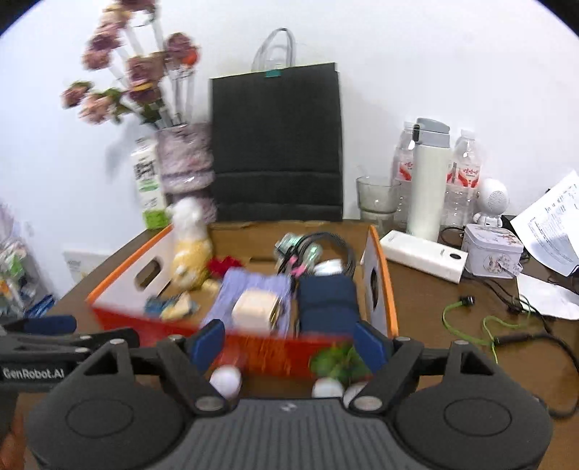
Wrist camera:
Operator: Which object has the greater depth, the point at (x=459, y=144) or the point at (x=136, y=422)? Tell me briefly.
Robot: Looks like the point at (x=459, y=144).
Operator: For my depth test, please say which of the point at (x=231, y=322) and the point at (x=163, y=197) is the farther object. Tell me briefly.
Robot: The point at (x=163, y=197) is deeper.
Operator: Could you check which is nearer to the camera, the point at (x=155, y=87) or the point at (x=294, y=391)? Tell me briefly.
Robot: That would be the point at (x=294, y=391).
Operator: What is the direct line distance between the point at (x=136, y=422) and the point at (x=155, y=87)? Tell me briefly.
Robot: About 51.9cm.
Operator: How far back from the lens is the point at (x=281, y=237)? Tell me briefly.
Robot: It's roughly 41.0cm from the lens.
